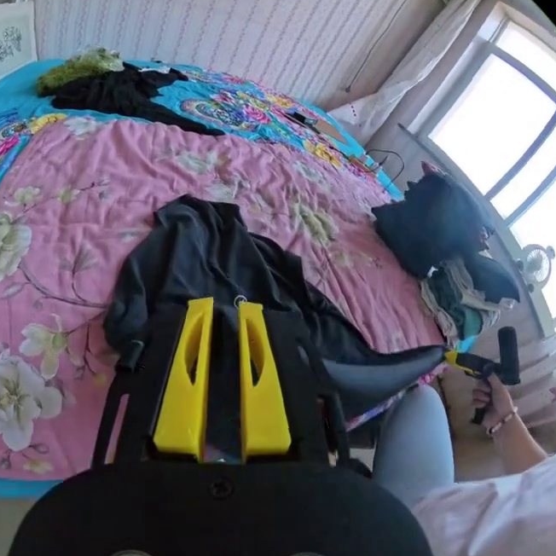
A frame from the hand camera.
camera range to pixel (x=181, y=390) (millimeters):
67
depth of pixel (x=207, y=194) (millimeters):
506
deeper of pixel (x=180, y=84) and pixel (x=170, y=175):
pixel (x=180, y=84)
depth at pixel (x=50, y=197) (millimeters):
307
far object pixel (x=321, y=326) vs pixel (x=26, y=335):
pixel (x=321, y=326)
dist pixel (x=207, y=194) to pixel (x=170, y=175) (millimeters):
98
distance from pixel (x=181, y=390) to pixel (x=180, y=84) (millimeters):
1371
